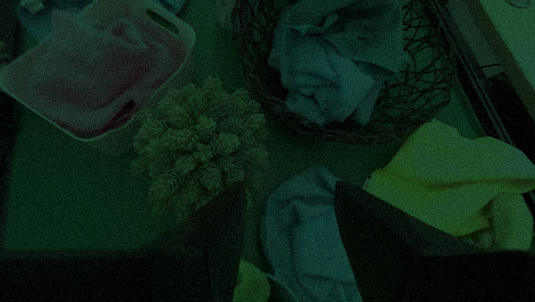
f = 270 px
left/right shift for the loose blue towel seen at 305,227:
0.037 m to the right
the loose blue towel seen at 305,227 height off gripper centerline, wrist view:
0.152 m down
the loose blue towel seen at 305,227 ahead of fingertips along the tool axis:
0.188 m
